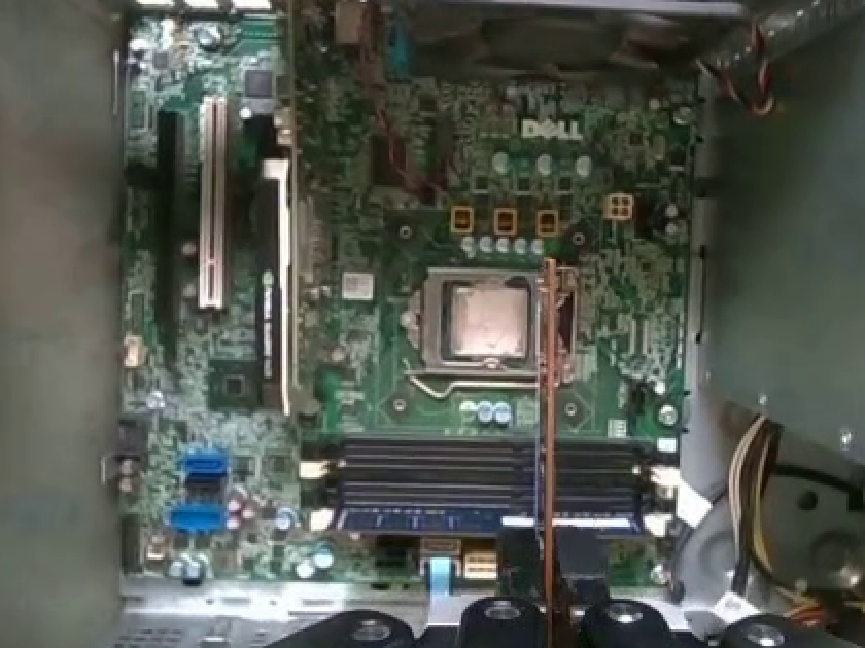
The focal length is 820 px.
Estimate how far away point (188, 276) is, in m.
0.342
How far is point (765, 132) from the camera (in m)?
0.300
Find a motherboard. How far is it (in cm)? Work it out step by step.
Pixel: (338, 237)
Endpoints: (125, 286), (687, 314)
Size in pixels = √((687 − 125)² + (314 − 286)²) = 563 px
Actual size ≈ 24.4 cm
Depth = focal length × actual size / size in pixels = 820 × 24.4 / 563 = 35.5 cm
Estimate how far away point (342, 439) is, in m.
0.351
